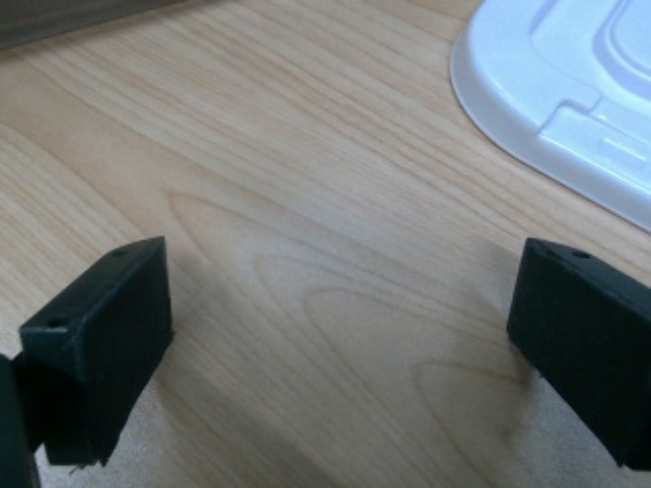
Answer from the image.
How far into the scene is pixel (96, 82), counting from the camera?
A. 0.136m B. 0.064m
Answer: A
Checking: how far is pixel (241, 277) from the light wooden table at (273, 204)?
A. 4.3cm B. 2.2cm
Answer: B
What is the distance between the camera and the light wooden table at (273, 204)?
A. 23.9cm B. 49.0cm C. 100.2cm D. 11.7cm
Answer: D
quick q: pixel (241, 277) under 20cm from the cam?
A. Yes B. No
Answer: A
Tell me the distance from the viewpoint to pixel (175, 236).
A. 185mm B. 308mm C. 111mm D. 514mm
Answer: C
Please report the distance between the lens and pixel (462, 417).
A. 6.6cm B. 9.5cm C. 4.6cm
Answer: B
